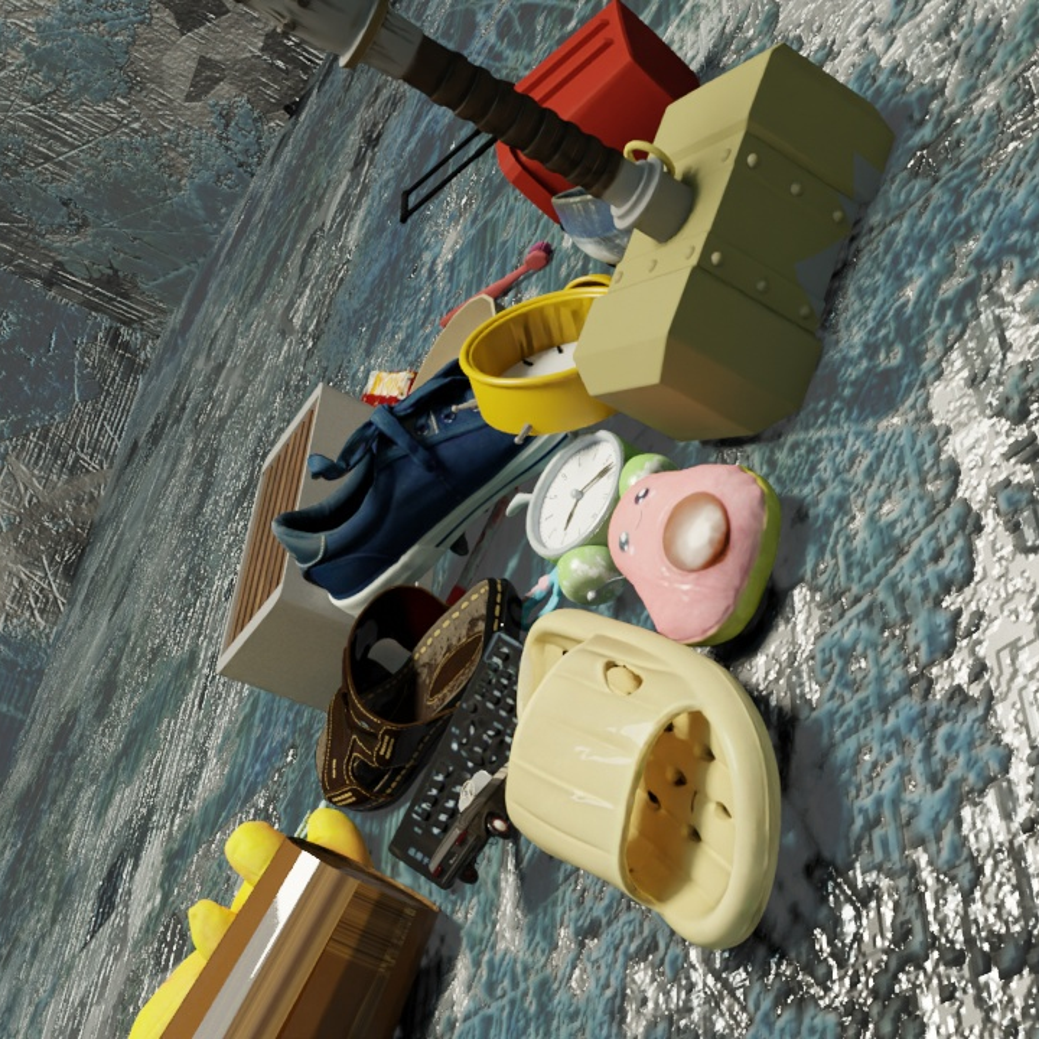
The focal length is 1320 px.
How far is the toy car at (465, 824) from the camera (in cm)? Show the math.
Edge pixels: (508, 764), (461, 880)
Physical size across the line of sight ≈ 6.7 cm
Apparent size = sqrt((508 - 461)^2 + (880 - 764)^2) = 125 px
Distance = focal length * physical size / apparent size = 1320 * 6.7 / 125 = 70.8 cm
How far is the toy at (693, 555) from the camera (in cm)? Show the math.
Edge pixels: (697, 465), (696, 646)
Physical size across the line of sight ≈ 8.8 cm
Apparent size = sqrt((697 - 696)^2 + (646 - 465)^2) = 181 px
Distance = focal length * physical size / apparent size = 1320 * 8.8 / 181 = 64.2 cm
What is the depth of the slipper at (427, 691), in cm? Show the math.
Edge pixels: (493, 578), (332, 804)
Physical size across the line of sight ≈ 18.4 cm
Apparent size = sqrt((493 - 332)^2 + (804 - 578)^2) = 277 px
Distance = focal length * physical size / apparent size = 1320 * 18.4 / 277 = 87.7 cm
